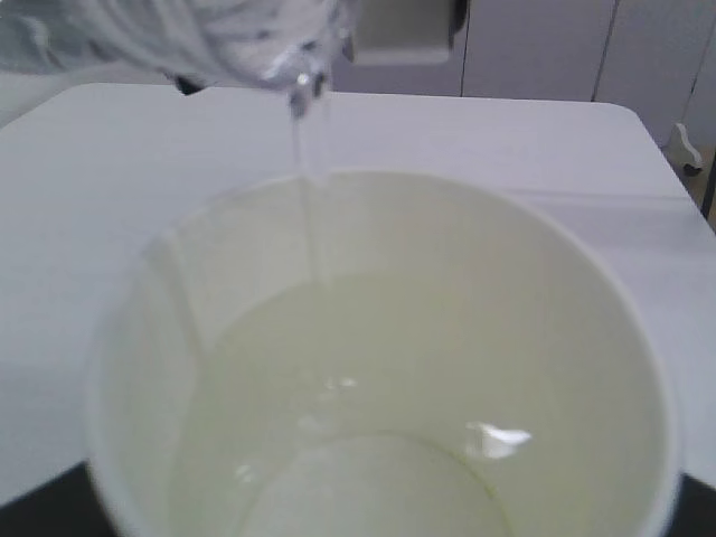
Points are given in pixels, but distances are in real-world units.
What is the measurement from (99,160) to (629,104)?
172.8cm

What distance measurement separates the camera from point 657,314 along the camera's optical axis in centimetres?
32.0

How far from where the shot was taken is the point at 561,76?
5.595ft

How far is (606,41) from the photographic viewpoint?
1652 millimetres

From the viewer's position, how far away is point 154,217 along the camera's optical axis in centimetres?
41.0

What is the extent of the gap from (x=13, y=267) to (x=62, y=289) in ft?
0.15

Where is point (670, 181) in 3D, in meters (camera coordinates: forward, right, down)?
(0.451, 0.254, -0.056)

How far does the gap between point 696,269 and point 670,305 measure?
4.9 centimetres

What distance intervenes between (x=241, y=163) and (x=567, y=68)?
1497 mm

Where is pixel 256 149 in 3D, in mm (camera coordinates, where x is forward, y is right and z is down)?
(506, -93, -93)

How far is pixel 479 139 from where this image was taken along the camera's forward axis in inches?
20.54

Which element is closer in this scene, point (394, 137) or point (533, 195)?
point (533, 195)

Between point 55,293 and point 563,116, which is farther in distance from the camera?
point 563,116

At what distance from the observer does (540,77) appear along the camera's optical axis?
1707 mm

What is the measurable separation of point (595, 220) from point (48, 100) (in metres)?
0.57

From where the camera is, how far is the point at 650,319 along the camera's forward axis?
31.7cm

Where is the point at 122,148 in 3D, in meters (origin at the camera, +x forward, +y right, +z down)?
(0.510, -0.217, -0.094)

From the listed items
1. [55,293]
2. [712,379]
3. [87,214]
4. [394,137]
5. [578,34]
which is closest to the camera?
[712,379]

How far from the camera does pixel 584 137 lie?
52.3 cm

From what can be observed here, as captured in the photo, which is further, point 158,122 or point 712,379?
point 158,122

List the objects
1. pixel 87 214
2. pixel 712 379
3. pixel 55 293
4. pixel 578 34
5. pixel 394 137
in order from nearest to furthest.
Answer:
pixel 712 379, pixel 55 293, pixel 87 214, pixel 394 137, pixel 578 34

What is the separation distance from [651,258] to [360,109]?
331mm

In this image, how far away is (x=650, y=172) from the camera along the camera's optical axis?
464mm
